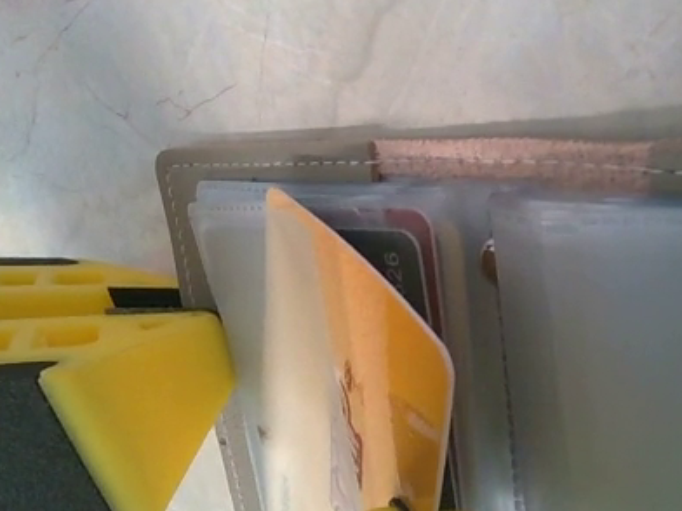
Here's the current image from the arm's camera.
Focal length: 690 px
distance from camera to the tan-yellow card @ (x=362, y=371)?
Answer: 4.0 in
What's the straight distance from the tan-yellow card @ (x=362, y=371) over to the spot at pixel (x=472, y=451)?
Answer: 0.9 in
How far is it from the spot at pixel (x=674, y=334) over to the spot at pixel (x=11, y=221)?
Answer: 8.2 in
